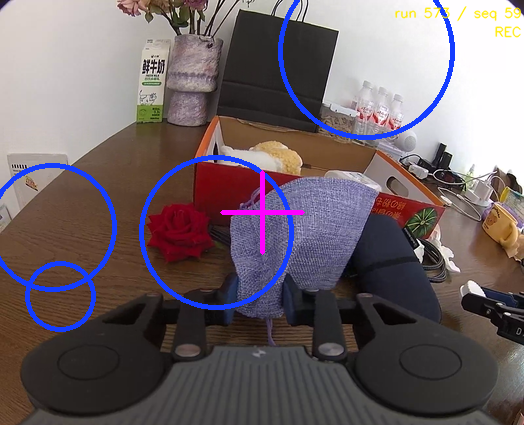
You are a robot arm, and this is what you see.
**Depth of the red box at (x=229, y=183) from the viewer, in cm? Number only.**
23.0

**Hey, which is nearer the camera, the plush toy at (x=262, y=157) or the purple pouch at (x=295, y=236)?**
purple pouch

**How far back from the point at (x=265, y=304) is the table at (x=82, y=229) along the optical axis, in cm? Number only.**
6.7

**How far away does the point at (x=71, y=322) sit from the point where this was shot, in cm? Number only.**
12.9

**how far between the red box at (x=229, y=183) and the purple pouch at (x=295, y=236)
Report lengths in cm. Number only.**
10.6

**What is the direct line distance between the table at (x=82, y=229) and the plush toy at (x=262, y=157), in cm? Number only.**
23.7

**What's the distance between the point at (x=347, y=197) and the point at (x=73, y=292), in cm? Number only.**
22.4

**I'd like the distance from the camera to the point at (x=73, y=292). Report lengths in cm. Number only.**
15.0

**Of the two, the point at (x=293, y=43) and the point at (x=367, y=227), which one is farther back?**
point at (x=293, y=43)

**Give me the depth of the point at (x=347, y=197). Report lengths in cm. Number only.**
15.6

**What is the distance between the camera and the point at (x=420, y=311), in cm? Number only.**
16.4

